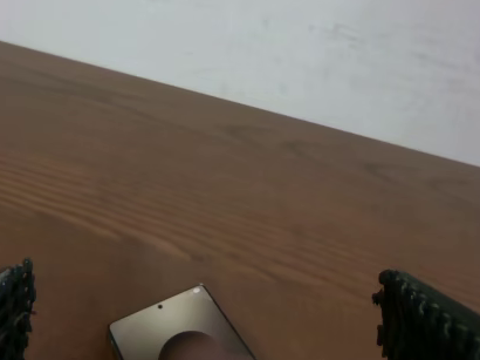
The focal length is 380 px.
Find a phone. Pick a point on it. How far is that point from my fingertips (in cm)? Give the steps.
Where the fingertips would meet: at (211, 291), depth ≈ 9.5 cm
Phone: at (179, 333), depth ≈ 25.2 cm
Ahead = object depth − fingertip depth = 25.2 − 9.5 = 15.7 cm
Right of the fingertips ≈ -2.2 cm
Down from the fingertips ≈ 8.3 cm
Straight-line distance = √(ahead² + right² + down²) = √(15.7² + (-2.2)² + 8.3²) = 17.9 cm
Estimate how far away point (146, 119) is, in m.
0.504
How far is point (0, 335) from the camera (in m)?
0.081
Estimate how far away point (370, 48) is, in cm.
54.8
